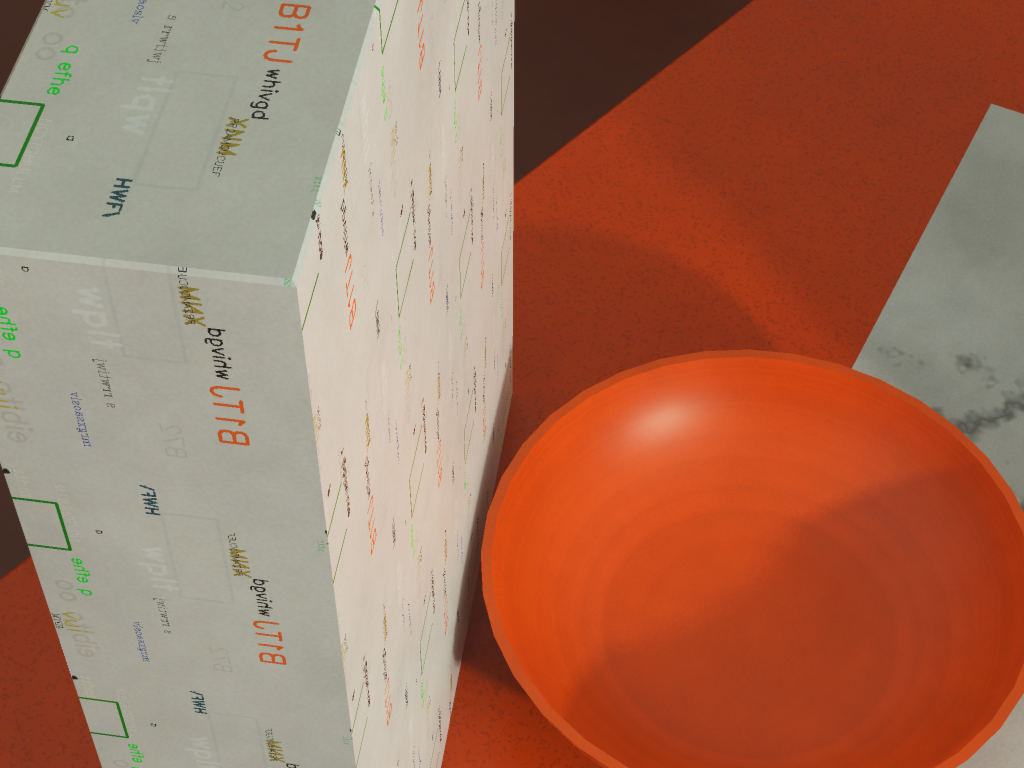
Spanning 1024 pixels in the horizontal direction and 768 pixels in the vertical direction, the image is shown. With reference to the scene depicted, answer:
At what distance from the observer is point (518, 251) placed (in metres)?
0.668

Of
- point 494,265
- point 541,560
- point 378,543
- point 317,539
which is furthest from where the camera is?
point 541,560

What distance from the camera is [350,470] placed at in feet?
1.094

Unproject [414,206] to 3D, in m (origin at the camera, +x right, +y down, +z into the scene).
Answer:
(-0.019, -0.035, 0.372)

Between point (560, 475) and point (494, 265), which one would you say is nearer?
point (494, 265)

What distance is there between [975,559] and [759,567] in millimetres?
64

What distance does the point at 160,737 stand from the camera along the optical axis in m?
0.382

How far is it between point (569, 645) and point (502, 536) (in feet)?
0.123

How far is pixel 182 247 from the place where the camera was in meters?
0.275

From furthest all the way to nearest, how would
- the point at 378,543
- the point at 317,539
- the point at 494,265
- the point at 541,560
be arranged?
the point at 541,560, the point at 494,265, the point at 378,543, the point at 317,539

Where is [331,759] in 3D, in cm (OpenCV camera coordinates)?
(-3.6, 7.4, 37.8)

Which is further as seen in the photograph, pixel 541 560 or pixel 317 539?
pixel 541 560

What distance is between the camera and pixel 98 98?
0.296 metres

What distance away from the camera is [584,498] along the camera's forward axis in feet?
1.900

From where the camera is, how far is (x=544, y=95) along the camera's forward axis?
1718 millimetres

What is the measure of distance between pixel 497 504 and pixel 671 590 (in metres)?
0.063

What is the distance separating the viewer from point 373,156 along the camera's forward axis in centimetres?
32.1

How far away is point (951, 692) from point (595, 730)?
0.333ft

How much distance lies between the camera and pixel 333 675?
353 millimetres

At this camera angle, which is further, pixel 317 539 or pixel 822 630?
pixel 822 630

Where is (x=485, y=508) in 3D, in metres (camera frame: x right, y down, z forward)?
(-0.008, 0.038, 0.581)

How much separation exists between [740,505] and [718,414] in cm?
2.9

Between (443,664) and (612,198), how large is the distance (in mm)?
229
